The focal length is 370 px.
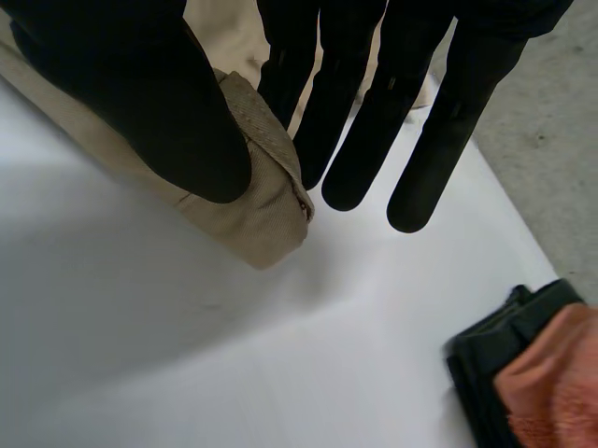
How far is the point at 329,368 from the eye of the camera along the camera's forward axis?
0.153 metres

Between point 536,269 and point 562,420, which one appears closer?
point 562,420

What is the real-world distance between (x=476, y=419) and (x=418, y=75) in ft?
0.572

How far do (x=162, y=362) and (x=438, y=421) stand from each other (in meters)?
0.143

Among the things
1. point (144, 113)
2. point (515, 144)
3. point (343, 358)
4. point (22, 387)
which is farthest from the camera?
point (515, 144)

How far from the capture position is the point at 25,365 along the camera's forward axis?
92 mm

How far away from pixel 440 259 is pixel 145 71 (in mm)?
252

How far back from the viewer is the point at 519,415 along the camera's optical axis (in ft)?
0.500

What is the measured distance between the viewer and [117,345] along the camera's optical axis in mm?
107

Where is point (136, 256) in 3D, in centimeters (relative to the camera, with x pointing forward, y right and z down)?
(12.4, -5.4, 1.2)

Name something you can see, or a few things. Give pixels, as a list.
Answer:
- cloth (265, 201)

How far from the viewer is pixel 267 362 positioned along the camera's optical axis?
0.136 m

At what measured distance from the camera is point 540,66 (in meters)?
0.518

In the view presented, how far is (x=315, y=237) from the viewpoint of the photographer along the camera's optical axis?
18.8 centimetres

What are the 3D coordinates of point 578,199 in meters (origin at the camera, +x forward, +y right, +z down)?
(0.500, 0.388, -0.030)

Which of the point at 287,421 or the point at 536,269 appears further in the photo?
the point at 536,269

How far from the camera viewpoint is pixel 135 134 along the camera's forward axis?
2.78 inches

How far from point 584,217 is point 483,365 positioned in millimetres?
437
